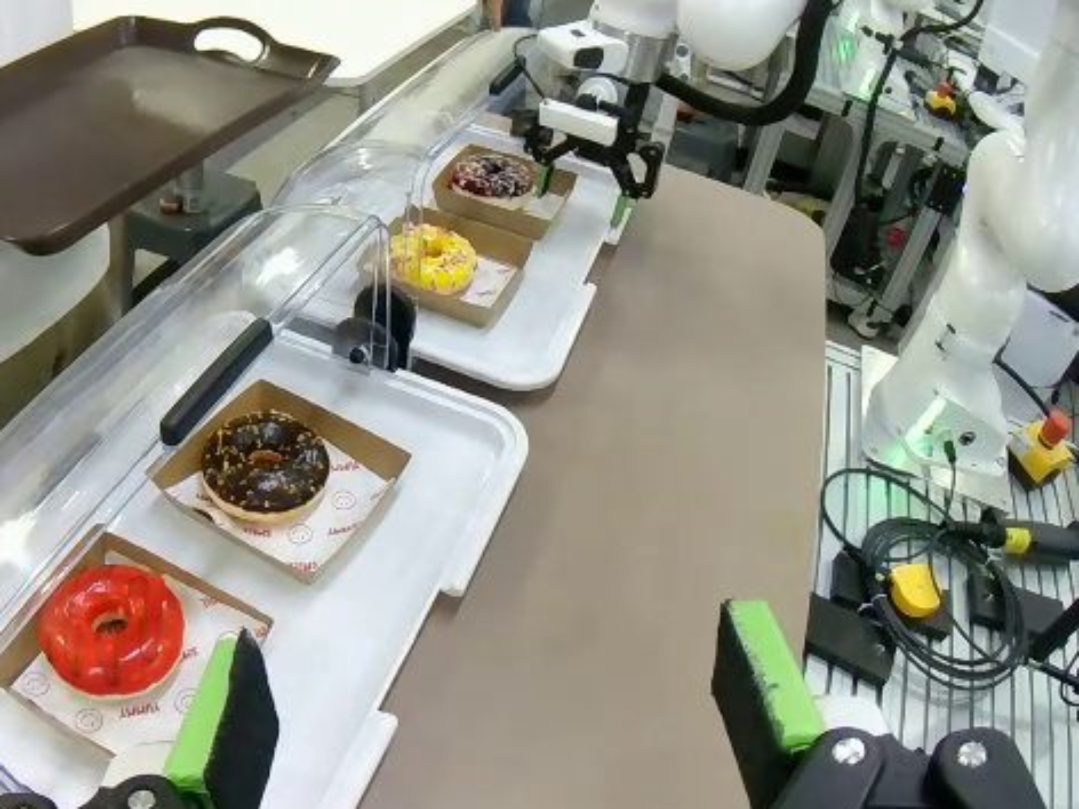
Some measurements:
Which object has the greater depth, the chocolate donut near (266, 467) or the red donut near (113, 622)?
chocolate donut
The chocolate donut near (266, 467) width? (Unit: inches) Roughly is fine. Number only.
4
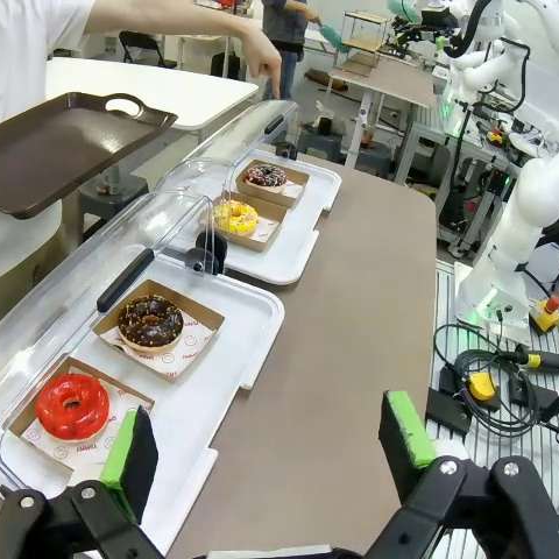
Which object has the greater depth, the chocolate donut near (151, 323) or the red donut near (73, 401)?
chocolate donut
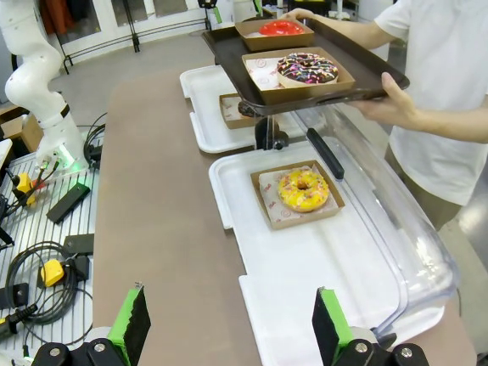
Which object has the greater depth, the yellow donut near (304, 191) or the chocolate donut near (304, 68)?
yellow donut
